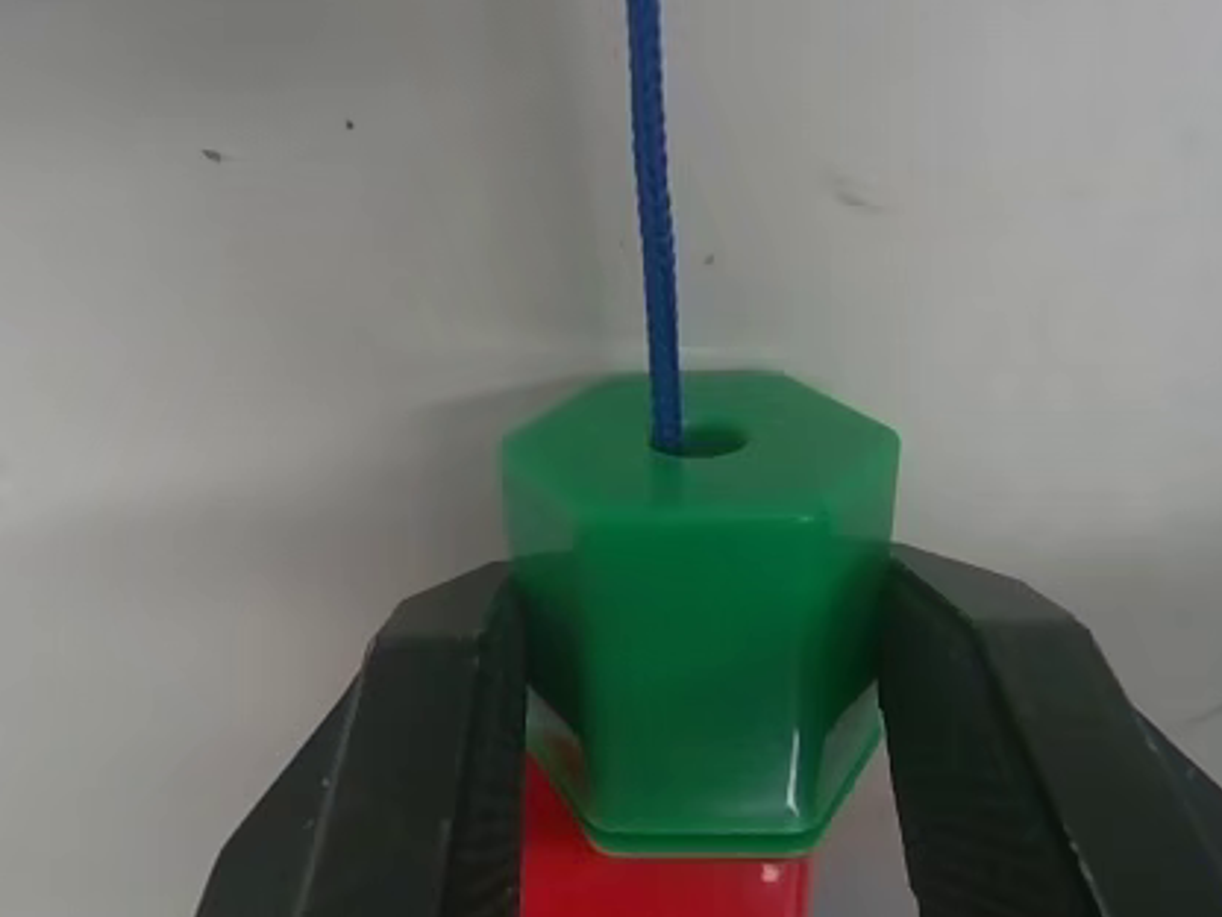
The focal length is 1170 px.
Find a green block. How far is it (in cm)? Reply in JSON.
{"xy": [697, 589], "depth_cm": 8.2}
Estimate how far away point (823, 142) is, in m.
0.091
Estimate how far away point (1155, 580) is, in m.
0.106
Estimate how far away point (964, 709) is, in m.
0.076
